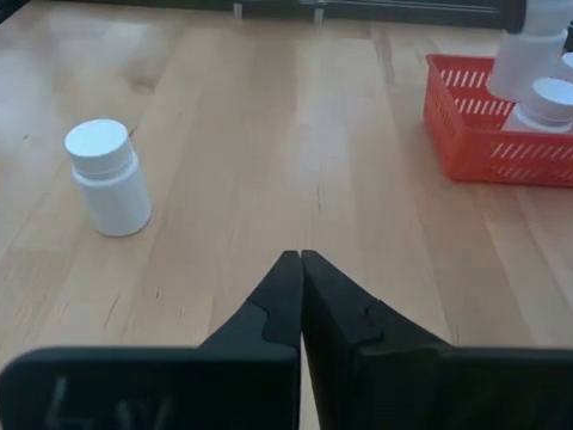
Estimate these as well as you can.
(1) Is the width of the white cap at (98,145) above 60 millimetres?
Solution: no
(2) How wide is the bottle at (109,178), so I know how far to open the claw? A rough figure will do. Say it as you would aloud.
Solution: thirty-seven millimetres
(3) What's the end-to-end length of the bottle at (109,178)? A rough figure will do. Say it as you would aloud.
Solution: seventy-five millimetres
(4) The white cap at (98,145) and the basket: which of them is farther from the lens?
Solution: the basket
